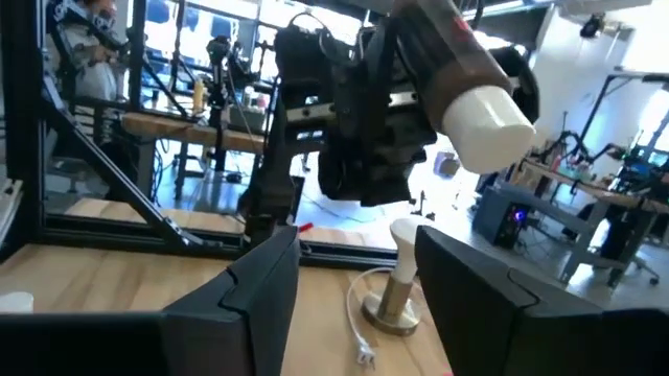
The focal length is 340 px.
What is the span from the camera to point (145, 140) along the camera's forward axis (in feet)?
4.85

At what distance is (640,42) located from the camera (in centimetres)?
360.1

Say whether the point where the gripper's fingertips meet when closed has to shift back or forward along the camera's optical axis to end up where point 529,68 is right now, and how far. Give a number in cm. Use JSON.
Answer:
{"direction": "forward", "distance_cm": 13.1}

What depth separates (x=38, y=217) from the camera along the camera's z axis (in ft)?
1.71

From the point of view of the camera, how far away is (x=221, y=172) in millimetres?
2869

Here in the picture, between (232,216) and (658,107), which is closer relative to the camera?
(232,216)

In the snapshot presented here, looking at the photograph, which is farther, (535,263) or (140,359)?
(535,263)

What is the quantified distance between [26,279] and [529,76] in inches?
25.09

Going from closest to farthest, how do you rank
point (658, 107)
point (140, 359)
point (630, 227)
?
point (140, 359)
point (630, 227)
point (658, 107)

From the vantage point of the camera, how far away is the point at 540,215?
3482 millimetres

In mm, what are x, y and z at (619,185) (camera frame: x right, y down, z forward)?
(2568, 9, 3013)

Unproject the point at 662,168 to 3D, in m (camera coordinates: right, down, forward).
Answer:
(2.857, -0.135, 2.921)

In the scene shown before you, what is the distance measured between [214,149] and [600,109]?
4.06 m

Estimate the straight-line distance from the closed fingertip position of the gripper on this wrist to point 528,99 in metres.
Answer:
0.20

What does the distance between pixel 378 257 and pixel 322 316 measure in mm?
234

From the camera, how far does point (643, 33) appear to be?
3600mm

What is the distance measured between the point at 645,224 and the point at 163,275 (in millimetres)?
3774

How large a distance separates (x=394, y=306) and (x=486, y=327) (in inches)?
20.35

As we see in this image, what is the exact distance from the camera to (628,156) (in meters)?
3.12

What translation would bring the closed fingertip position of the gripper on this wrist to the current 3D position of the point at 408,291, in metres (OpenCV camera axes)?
(0.112, 0.156, 0.441)

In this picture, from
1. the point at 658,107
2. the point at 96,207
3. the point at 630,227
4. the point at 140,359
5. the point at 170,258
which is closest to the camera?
the point at 140,359

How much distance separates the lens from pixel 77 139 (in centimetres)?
50.1

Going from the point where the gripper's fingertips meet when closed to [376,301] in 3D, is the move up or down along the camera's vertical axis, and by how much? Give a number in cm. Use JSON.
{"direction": "down", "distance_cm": 18.2}

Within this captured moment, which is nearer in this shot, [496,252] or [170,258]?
[170,258]

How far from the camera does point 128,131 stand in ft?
4.87

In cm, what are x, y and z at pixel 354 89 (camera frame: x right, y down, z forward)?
(1.5, -6.6, 23.4)

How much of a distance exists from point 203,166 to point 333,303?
2.55 metres
